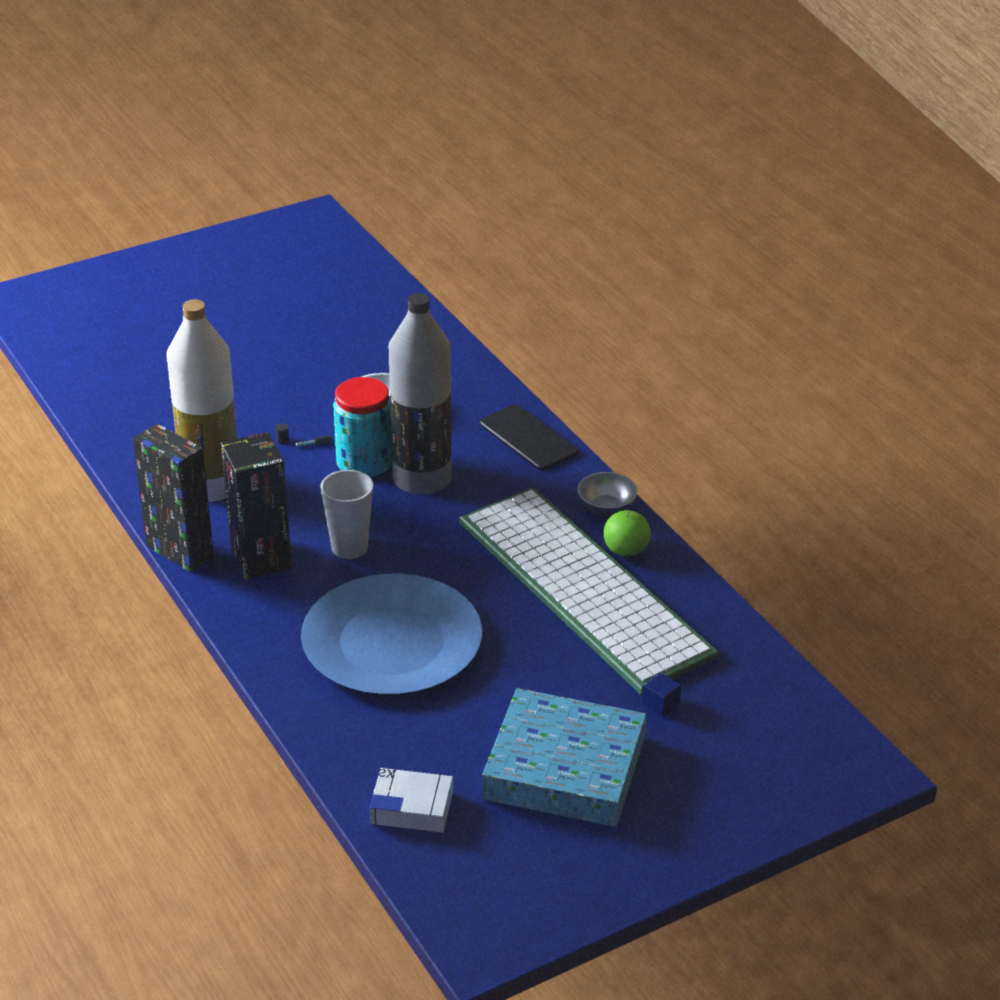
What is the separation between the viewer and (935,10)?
5547 mm

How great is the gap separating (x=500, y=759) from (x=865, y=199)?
3.193 m

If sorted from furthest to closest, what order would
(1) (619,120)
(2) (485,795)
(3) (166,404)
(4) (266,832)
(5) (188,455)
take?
1. (1) (619,120)
2. (4) (266,832)
3. (3) (166,404)
4. (5) (188,455)
5. (2) (485,795)

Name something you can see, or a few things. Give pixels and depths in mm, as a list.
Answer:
- box (564,757): 2499 mm
- jar (363,426): 2953 mm

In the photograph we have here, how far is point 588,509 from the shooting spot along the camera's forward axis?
294.0 cm

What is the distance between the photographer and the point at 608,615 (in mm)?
2751

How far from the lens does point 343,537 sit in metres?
2.840

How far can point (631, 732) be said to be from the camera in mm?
2535

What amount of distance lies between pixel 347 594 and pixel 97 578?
4.708ft

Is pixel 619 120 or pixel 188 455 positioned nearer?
pixel 188 455

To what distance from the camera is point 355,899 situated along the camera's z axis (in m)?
3.428

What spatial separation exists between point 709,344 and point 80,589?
161.2 cm

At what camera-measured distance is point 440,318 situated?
3.365 m

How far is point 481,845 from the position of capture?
2.442 metres

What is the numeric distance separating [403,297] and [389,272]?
0.277 ft

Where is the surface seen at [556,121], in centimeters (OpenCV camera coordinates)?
(15.8, -105.8, 566.6)

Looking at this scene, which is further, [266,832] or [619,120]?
[619,120]

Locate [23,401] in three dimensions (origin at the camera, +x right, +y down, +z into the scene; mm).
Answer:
(-1075, -222, 4574)
